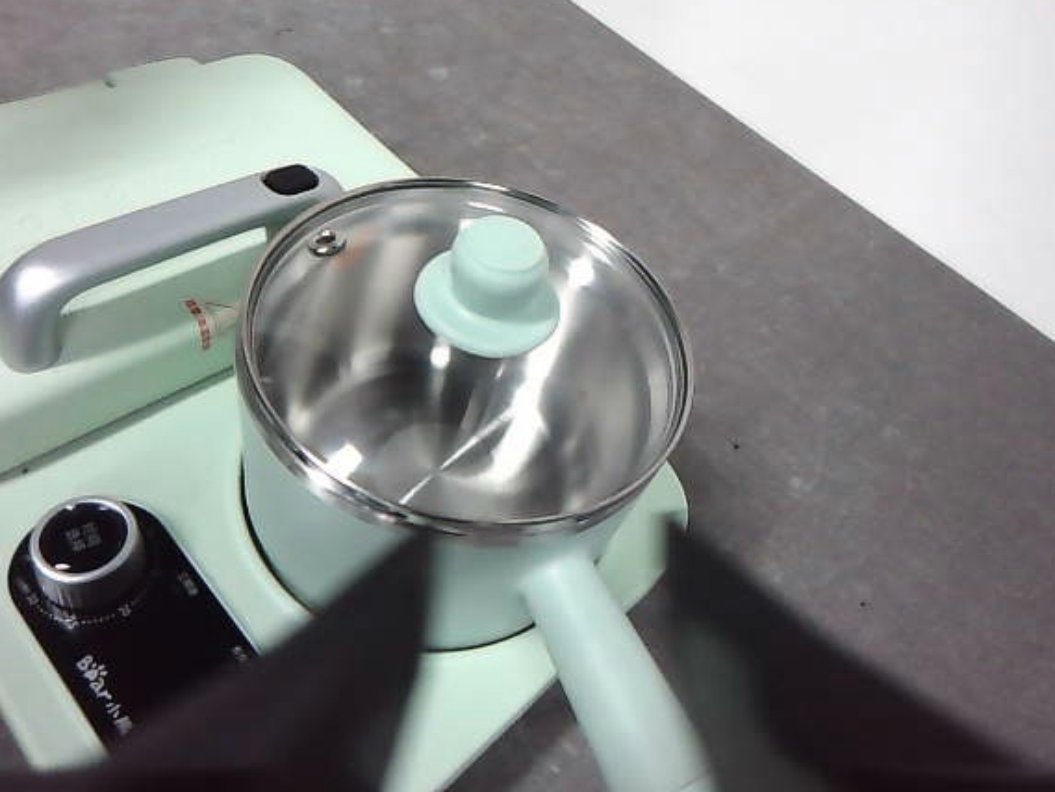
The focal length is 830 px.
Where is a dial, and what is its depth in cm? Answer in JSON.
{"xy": [84, 546], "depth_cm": 28.1}
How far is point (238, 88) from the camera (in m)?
0.44
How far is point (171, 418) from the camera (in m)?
0.34
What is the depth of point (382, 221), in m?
0.33
